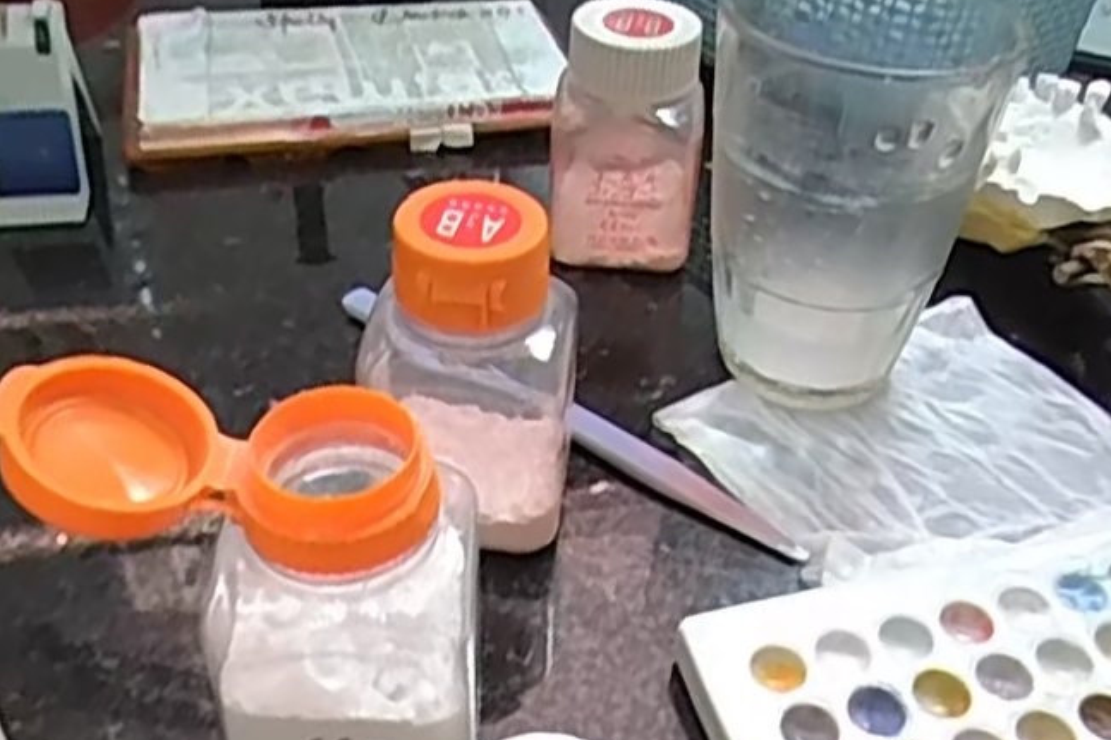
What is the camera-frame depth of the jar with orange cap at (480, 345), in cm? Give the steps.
Opposite edges: (510, 185), (482, 547)
Actual size across the line of sight ≈ 7.4 cm
Size in pixels = sqrt((510 - 482)^2 + (547 - 185)^2) = 363 px
Focal length ≈ 1150 px
Distance = focal length * actual size / size in pixels = 1150 * 7.4 / 363 = 23.4 cm
